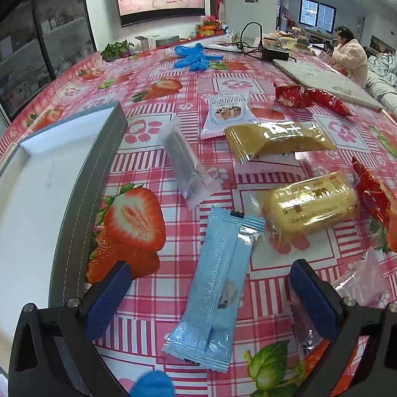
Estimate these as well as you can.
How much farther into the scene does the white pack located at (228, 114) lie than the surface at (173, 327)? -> 3.0in
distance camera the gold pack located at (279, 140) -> 4.9in
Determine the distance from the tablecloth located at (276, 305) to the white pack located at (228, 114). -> 6.5in
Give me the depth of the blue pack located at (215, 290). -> 3.7in
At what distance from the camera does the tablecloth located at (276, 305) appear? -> 3.6in
